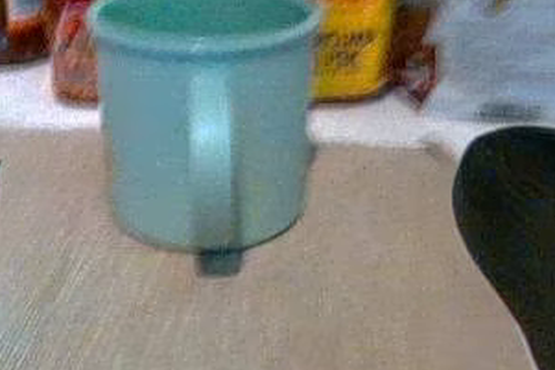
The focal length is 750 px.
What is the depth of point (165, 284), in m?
0.25
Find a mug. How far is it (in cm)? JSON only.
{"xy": [200, 113], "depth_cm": 23.8}
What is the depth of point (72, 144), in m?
0.35
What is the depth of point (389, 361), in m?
0.22
